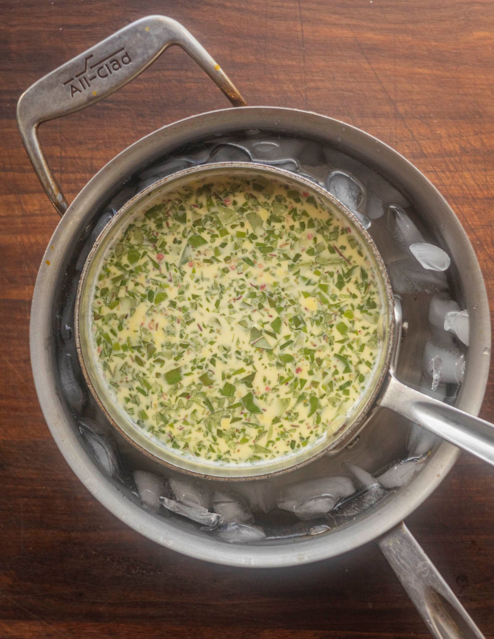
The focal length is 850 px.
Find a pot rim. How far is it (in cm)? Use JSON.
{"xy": [62, 413], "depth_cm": 52.2}
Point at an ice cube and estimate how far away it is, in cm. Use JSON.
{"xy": [314, 496], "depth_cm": 53.5}
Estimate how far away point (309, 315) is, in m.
0.499
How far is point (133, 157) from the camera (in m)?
0.507
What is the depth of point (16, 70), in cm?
55.4
